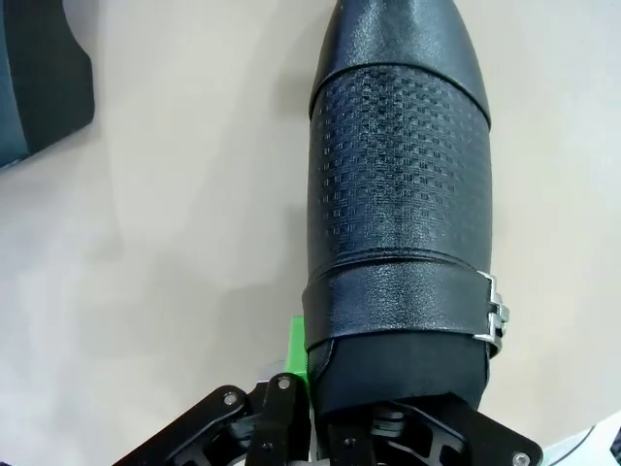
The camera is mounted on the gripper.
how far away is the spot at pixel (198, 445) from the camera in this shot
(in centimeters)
8.4

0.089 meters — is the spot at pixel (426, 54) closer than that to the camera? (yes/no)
no

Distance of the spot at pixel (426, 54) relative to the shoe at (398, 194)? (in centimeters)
5.9

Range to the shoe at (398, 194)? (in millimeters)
109

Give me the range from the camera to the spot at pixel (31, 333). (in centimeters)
19.6

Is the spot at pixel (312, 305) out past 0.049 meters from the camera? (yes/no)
yes

